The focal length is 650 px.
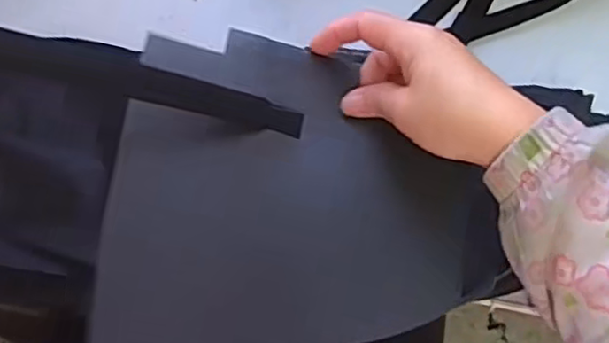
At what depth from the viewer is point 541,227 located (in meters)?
0.331

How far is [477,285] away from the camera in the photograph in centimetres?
45.6

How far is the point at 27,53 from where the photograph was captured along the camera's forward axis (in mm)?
498

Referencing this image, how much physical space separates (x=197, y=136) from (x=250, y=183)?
0.044 meters

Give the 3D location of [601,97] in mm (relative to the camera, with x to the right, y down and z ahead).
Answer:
(252, -63, 552)

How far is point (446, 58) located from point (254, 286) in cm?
17.8

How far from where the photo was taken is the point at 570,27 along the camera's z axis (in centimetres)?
56.6

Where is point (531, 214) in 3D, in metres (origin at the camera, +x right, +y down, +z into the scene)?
(0.116, 0.022, 0.334)

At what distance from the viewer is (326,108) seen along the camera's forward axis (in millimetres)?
422

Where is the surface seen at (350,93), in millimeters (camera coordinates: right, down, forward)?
(30, -51, 421)

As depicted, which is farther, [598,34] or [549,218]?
[598,34]

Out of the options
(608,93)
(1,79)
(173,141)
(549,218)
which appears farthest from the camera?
(608,93)

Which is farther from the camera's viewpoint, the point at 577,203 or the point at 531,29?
the point at 531,29

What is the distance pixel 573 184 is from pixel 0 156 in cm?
42.7

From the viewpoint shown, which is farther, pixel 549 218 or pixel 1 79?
pixel 1 79

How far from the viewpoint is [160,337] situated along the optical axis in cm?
37.3

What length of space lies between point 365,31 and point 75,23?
288mm

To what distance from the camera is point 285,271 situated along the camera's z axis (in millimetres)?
405

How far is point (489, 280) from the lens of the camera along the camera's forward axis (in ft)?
1.505

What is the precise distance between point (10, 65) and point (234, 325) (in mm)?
274

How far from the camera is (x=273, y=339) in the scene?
1.306ft

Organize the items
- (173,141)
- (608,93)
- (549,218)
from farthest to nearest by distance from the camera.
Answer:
(608,93) → (173,141) → (549,218)

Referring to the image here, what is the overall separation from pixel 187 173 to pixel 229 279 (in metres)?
0.070
